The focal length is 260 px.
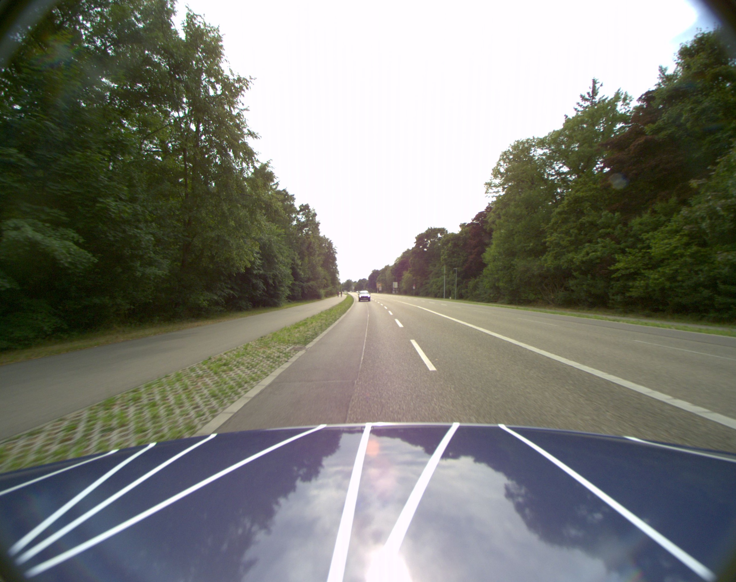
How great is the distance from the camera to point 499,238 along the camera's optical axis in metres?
27.4

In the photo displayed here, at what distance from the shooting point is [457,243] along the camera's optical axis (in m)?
48.4

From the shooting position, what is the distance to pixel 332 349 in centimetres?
763

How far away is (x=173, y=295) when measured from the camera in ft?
43.3

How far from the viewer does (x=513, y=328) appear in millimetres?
10154

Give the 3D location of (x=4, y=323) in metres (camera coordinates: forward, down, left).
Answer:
(6.78, 0.77, 9.59)

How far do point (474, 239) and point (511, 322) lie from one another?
32.0m

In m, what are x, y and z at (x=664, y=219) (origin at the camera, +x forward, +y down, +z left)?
(13.60, -3.89, -15.54)

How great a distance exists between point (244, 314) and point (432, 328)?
13.6m

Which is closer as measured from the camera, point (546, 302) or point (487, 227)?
point (546, 302)

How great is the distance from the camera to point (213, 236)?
12650 millimetres

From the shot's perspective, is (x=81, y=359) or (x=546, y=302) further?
(x=546, y=302)

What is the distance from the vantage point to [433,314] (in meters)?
16.3

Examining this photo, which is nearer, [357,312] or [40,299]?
[40,299]

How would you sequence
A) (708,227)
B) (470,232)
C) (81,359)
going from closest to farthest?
(81,359)
(708,227)
(470,232)

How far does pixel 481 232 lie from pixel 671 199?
1104 inches

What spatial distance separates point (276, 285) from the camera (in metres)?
24.0

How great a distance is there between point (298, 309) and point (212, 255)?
9.99 m

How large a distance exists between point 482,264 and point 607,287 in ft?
69.7

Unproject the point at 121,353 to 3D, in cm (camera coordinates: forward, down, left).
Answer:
(712, 163, 682)

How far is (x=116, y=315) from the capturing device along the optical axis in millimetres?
9706

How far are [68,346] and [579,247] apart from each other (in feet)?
88.3

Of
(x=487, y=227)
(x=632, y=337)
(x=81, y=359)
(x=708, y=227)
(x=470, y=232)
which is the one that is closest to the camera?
(x=81, y=359)
